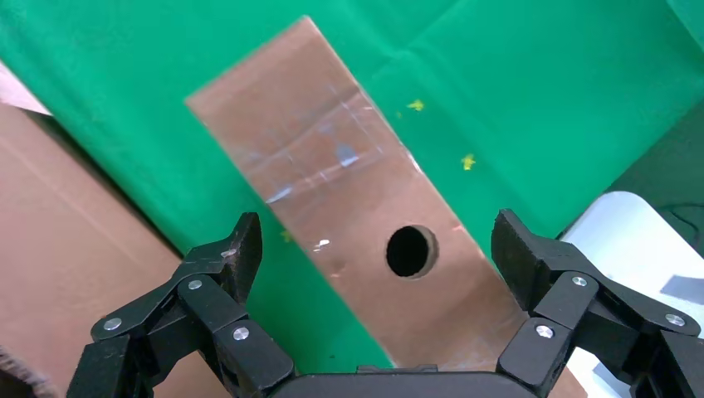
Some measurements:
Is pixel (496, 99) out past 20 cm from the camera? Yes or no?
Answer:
Yes
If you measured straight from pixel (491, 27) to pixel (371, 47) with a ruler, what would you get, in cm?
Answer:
~12.7 cm
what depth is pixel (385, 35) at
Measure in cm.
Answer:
~35.7 cm
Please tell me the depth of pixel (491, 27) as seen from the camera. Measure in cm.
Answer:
~36.7 cm
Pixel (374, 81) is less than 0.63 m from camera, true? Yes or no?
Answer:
Yes
